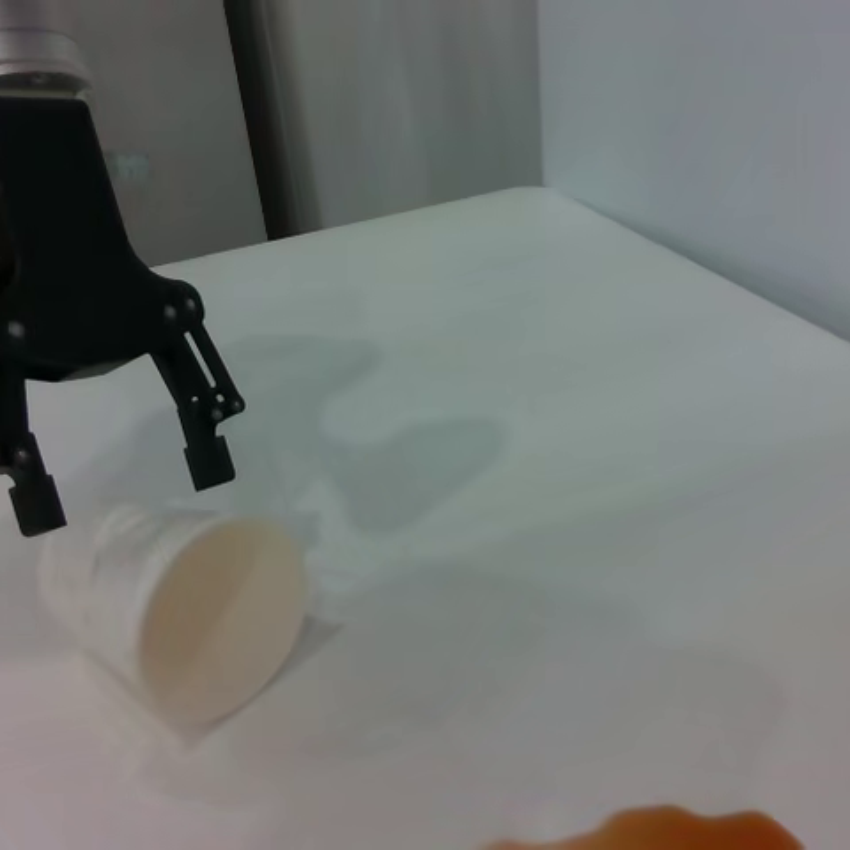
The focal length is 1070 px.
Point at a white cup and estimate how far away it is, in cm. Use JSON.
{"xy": [186, 601], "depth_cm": 36.9}
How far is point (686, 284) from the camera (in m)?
0.68
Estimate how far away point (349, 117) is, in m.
1.65
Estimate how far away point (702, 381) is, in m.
0.57
